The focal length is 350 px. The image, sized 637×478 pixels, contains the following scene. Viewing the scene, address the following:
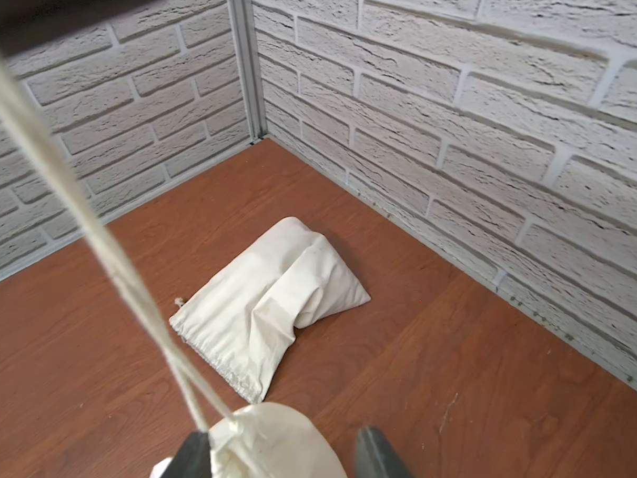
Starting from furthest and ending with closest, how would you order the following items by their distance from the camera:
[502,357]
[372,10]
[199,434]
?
[372,10] → [502,357] → [199,434]

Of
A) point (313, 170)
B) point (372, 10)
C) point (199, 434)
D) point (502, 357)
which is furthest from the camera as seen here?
point (313, 170)

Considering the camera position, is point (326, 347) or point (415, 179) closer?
point (326, 347)

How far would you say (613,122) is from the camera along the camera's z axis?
38.1cm

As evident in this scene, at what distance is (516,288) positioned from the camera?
54.9 cm

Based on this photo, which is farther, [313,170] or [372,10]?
[313,170]

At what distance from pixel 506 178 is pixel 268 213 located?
0.39 metres

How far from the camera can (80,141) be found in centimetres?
62.3

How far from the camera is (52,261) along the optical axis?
1.984 ft

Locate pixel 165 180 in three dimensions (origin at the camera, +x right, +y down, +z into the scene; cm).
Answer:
(-35.3, -12.4, 78.4)

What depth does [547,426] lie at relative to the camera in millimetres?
428

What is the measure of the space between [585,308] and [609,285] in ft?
0.15

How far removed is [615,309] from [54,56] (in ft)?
2.82

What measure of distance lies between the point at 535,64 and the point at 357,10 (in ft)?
0.84

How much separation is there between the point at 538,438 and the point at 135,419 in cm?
48.1

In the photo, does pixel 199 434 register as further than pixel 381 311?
No

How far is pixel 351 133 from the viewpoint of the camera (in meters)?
0.66

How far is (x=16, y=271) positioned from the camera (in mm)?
646

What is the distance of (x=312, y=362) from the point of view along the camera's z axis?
47.9 centimetres

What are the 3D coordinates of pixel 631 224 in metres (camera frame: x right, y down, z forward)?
(0.329, -0.013, 0.409)

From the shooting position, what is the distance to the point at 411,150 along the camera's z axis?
57.7 centimetres

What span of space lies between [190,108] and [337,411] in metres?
0.63

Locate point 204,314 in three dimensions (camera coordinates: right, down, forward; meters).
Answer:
(-0.157, 0.096, 0.469)
